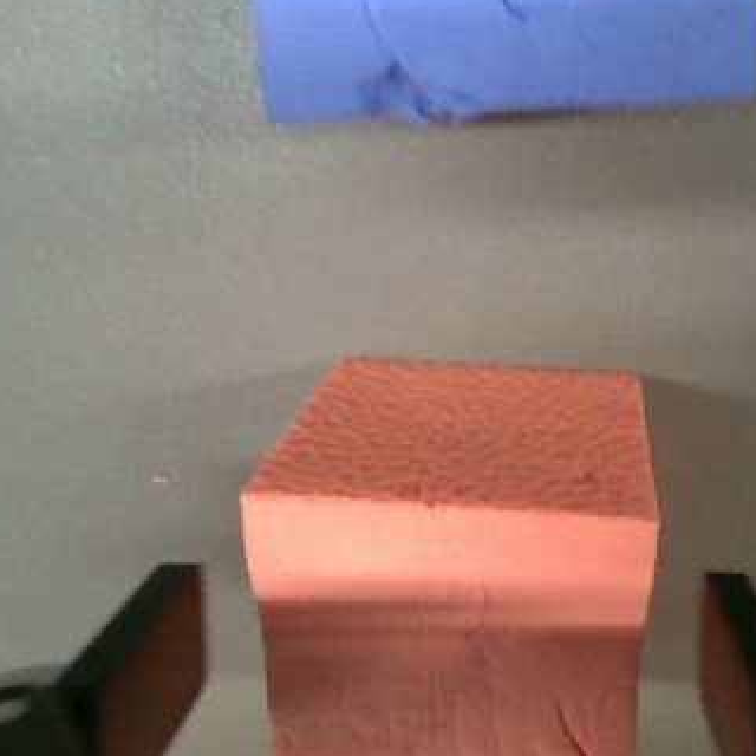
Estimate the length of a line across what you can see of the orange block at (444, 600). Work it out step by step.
Real size ≈ 5.6 cm
Opposite edges: (258, 600), (648, 600)
Size in the image = 648 - 258 = 390 px
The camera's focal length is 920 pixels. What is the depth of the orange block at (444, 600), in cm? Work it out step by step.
Distance from the camera = focal length * real size / size in the image = 920 * 5.6 / 390 = 13.2 cm
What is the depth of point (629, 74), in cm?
11.0
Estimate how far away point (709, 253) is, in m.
0.17
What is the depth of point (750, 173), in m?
0.17
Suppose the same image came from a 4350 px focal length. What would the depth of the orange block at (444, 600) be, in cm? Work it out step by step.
Distance from the camera = focal length * real size / size in the image = 4350 * 5.6 / 390 = 62.5 cm
